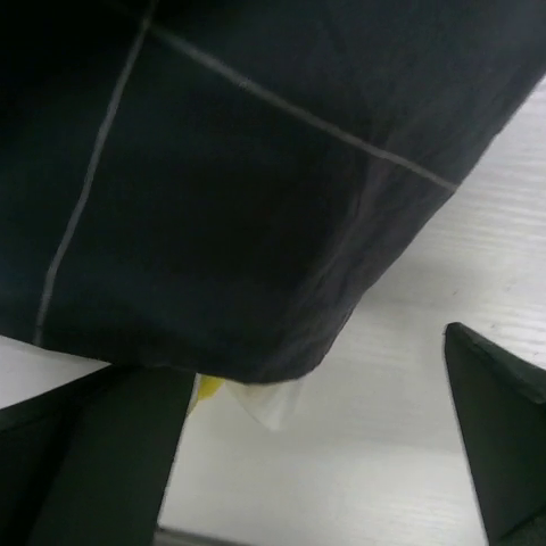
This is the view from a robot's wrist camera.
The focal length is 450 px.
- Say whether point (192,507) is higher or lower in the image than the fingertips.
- Point (192,507) is lower in the image.
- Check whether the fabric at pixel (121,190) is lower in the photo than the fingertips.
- No.
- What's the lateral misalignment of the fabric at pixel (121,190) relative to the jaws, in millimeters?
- It comes to 47 millimeters to the left.
